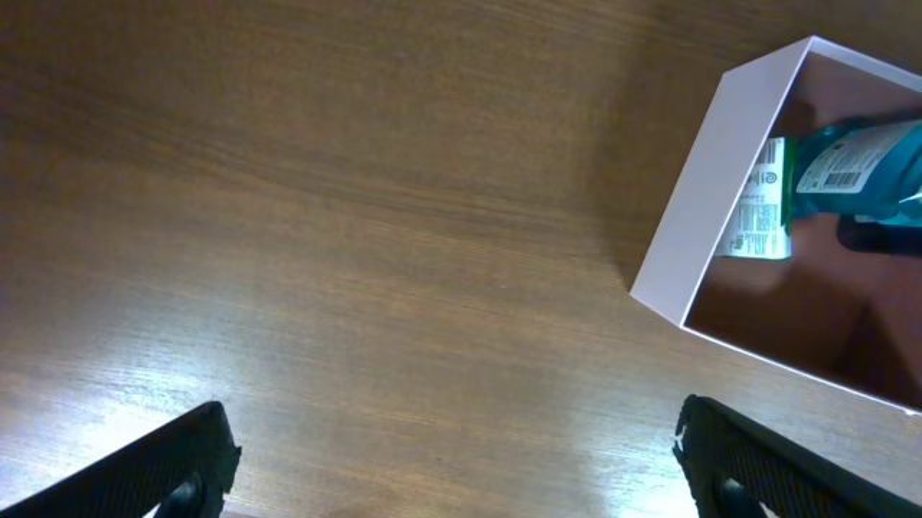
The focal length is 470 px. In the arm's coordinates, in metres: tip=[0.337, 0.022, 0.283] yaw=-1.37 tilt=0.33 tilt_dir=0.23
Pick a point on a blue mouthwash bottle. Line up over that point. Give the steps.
Blue mouthwash bottle: pixel (859, 164)
Spot straight below the gripper: (465, 255)
Gap right in the image ≈ 0.250 m
Gap up in the image ≈ 0.072 m
Image right, in the arm's axes = (cos(yaw), sin(yaw)) = (cos(-1.37), sin(-1.37)) = (0.199, -0.980)
Image up, in the arm's axes = (-sin(yaw), cos(yaw)) = (0.980, 0.199)
Move = gap right * image right + gap up * image up = 0.250 * (0.199, -0.980) + 0.072 * (0.980, 0.199) = (0.120, -0.231) m
Goal = tip + move = (0.337, 0.022) + (0.120, -0.231) = (0.457, -0.209) m
Distance to move = sqrt(0.120^2 + (-0.231)^2) = 0.260 m
Lined up to begin with (within 0.02 m)? 0.260 >= 0.02, so no
